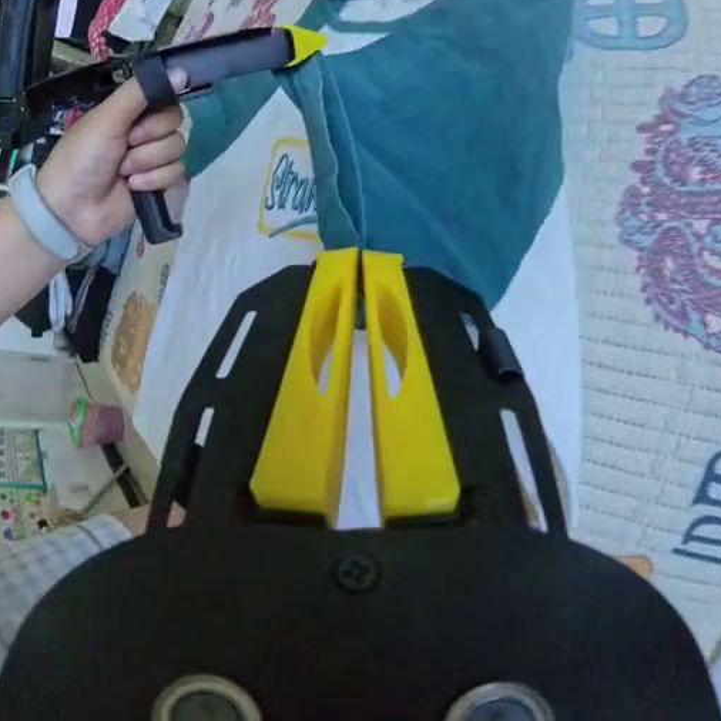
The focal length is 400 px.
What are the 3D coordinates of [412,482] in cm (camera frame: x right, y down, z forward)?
(0.9, 2.1, 6.7)

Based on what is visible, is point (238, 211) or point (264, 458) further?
point (238, 211)

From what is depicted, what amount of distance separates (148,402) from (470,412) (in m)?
0.53

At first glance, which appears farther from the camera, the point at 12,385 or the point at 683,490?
the point at 12,385

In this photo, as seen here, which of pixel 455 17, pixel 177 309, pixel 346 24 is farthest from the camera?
pixel 177 309

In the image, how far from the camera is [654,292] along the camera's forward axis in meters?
0.16

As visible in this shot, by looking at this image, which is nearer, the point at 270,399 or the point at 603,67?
the point at 270,399

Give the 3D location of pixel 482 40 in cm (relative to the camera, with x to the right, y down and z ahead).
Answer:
(7.5, -18.5, 18.0)

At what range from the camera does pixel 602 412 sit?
0.18 meters

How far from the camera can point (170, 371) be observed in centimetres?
46.4

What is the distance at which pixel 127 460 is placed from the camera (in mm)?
1707

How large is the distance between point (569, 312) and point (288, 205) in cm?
24.1

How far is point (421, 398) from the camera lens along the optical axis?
0.08 metres

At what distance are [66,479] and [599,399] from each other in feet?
6.38

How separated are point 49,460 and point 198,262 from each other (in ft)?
5.65

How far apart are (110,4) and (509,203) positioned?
1.66 metres

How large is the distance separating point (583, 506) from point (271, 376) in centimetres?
17.9

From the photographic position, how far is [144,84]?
0.16 meters

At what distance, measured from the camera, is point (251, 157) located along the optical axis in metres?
0.36

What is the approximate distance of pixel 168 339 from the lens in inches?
18.41

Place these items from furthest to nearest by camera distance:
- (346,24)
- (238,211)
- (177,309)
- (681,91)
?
1. (177,309)
2. (238,211)
3. (346,24)
4. (681,91)

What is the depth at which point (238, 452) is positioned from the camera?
0.230 feet

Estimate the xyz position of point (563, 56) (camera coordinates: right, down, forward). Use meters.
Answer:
(0.121, -0.167, 0.167)
